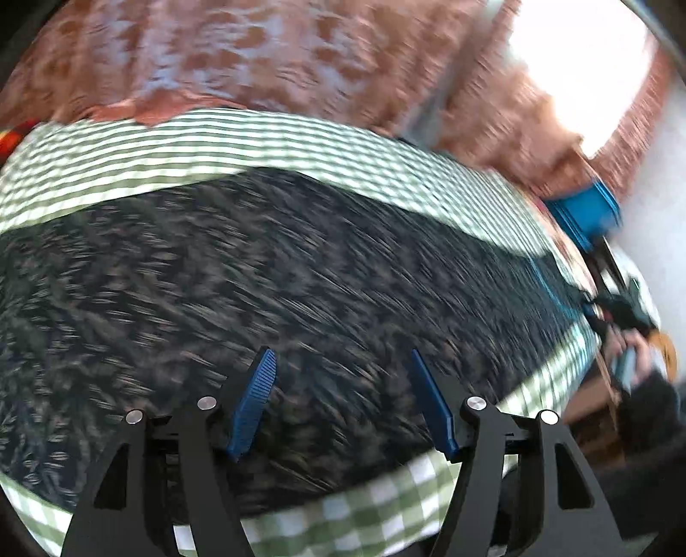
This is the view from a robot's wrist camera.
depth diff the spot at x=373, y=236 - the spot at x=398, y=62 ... -112 millimetres
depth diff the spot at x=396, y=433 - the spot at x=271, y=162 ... -150 millimetres
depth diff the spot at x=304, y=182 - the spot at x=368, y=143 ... -192 millimetres
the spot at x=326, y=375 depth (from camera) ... 132 millimetres
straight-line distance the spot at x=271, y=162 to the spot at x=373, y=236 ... 155 millimetres
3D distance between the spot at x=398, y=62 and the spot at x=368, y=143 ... 172 millimetres
